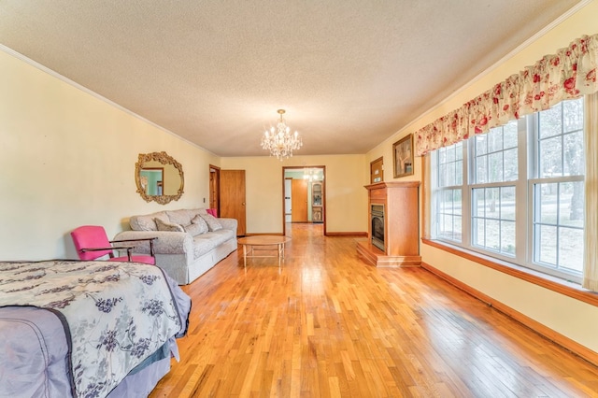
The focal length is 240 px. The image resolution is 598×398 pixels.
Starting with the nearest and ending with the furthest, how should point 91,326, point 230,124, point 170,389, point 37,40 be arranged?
1. point 91,326
2. point 170,389
3. point 37,40
4. point 230,124

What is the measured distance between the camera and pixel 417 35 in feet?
6.05

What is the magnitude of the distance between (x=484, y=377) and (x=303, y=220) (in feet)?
30.1

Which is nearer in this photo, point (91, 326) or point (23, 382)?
point (23, 382)

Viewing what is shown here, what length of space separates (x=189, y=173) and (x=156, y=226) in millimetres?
1956

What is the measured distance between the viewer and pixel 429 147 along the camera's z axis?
11.2 ft

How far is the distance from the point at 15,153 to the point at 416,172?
494 cm

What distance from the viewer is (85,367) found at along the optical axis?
35.7 inches

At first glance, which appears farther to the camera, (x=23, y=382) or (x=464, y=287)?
(x=464, y=287)

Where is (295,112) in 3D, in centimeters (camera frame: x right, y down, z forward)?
(-5, -128, 349)

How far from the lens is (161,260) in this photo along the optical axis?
10.4 ft

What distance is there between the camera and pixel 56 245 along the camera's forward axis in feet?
7.94

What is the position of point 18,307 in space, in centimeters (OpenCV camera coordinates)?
(-108, 42, 91)

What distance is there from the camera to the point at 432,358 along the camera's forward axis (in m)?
1.64

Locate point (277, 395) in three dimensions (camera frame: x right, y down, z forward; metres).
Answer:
(-0.13, 1.12, 1.34)

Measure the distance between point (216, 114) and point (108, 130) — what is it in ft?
4.56

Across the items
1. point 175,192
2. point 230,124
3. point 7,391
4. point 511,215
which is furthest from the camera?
point 175,192

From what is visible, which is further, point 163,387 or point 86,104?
point 86,104

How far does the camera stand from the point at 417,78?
2.52m

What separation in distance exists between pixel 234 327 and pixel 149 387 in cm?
78

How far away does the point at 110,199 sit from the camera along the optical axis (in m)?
3.16

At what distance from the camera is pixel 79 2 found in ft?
5.07

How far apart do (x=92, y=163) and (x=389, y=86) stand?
3.67 metres
